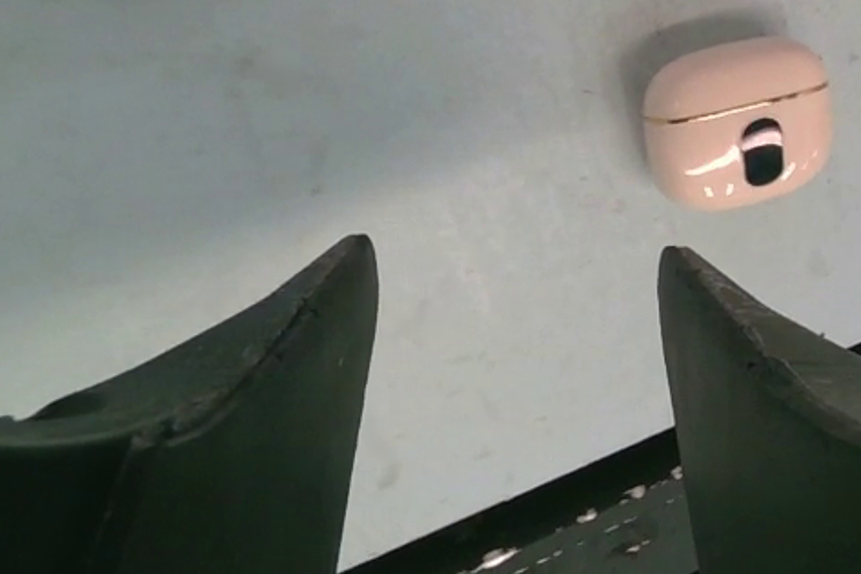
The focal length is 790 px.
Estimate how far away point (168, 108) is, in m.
0.193
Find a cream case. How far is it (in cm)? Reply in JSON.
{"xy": [736, 104], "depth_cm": 20.6}
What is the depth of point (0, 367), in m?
0.196
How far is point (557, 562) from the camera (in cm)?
24.8
